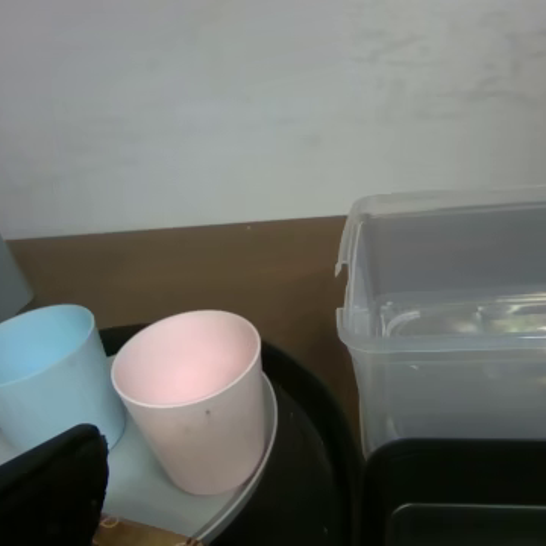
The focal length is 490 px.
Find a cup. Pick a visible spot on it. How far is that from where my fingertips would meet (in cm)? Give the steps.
Where the fingertips would meet: at (337, 452), depth ≈ 9.5 cm
Cup: at (185, 372), depth ≈ 28.5 cm
Ahead = object depth − fingertip depth = 28.5 − 9.5 = 19.0 cm
Right of the fingertips ≈ -8.8 cm
Down from the fingertips ≈ 2.4 cm
Distance = √(ahead² + right² + down²) = √(19.0² + (-8.8)² + 2.4²) = 21.1 cm
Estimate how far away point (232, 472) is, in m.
0.266
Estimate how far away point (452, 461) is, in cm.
25.7
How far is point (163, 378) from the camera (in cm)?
27.5
